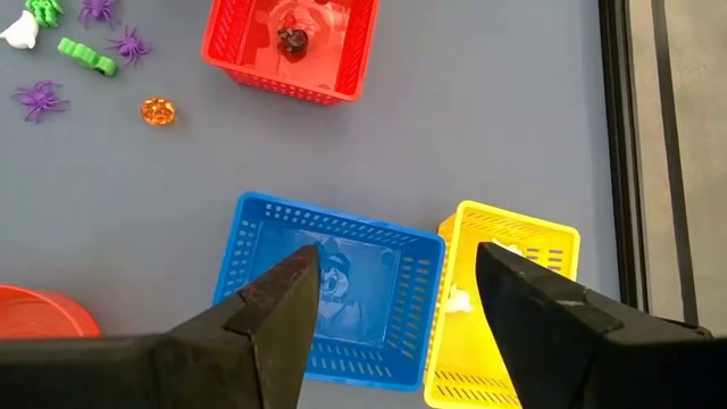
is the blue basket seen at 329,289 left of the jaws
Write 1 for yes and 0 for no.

1

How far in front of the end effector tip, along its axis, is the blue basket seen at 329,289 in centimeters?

16.6 centimeters.

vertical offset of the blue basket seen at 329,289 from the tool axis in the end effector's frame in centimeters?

Down: 11.9 centimeters.

